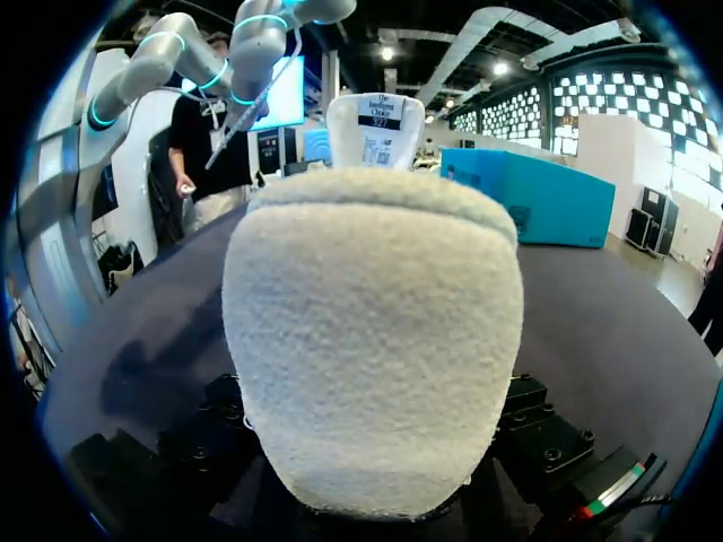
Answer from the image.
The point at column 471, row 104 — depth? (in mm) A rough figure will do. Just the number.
5635
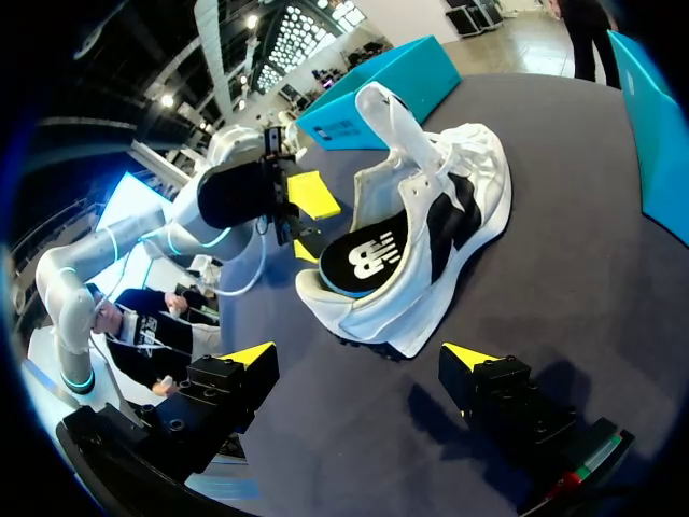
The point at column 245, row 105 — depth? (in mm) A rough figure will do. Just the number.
5079
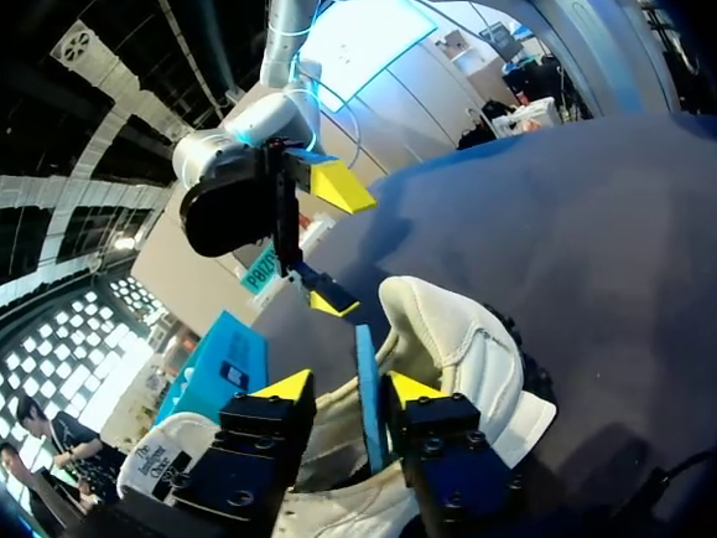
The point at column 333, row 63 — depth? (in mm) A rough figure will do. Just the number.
1435
